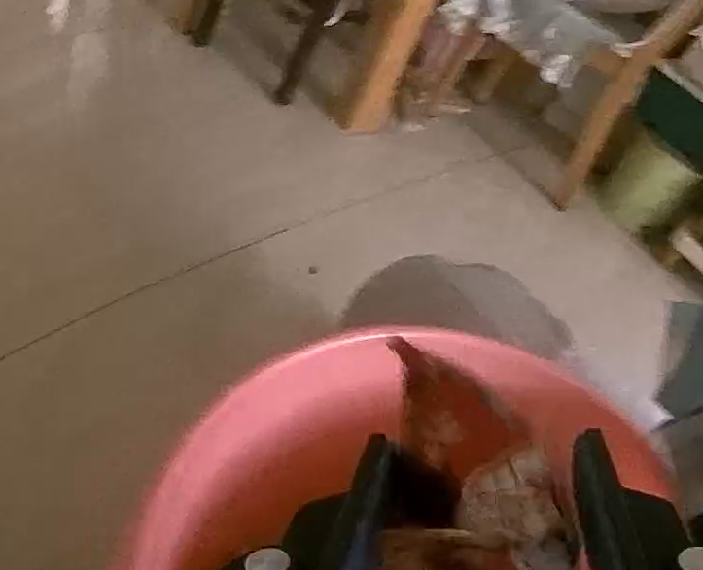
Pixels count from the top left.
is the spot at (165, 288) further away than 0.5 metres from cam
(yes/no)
yes

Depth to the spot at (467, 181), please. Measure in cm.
Roughly 133.2 centimetres.

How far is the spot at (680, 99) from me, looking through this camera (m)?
1.251 metres, roughly.

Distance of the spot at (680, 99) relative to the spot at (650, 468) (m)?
Approximately 1.352 metres.

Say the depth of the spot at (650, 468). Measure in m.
Maybe 0.208 metres.

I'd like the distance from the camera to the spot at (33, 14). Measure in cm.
It's about 128.6 centimetres away.

